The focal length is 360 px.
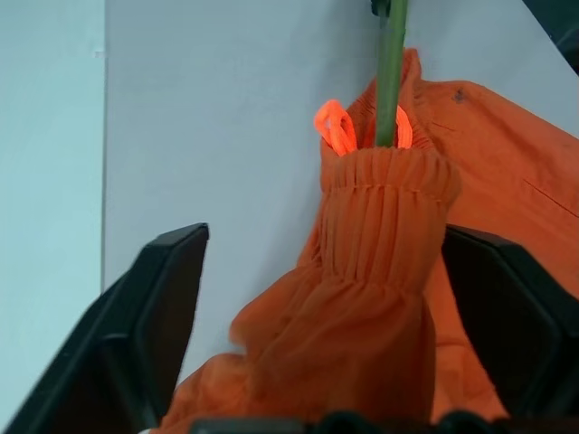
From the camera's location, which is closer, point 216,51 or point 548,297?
point 548,297

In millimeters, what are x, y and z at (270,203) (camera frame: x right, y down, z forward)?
(-10, -10, 249)

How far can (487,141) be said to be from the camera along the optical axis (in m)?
0.222

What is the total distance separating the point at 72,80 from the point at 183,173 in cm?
18.9

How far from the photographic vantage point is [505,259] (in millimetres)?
75

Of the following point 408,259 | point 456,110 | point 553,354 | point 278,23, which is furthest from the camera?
point 278,23

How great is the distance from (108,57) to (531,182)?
15.21 inches

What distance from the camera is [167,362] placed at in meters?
0.073

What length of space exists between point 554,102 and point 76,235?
359 mm

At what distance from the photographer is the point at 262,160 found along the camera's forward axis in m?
0.264

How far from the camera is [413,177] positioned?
0.090 meters

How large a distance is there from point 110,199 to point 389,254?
26.2 centimetres

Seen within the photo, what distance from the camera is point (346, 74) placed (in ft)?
0.900

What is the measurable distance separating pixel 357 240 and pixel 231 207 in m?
0.173

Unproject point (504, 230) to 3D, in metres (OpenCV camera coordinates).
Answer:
(0.131, 0.007, 0.211)

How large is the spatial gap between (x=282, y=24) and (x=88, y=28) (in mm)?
228

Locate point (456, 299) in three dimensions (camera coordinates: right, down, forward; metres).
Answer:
(0.042, 0.020, 0.087)

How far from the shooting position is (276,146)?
266mm

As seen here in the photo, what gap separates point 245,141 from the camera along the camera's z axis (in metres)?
0.275

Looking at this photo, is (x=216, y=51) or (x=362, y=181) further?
(x=216, y=51)

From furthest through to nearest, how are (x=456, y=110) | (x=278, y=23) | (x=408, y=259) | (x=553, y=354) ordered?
1. (x=278, y=23)
2. (x=456, y=110)
3. (x=408, y=259)
4. (x=553, y=354)

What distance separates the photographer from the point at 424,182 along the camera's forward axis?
9.0 centimetres

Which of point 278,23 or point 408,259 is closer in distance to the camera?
point 408,259
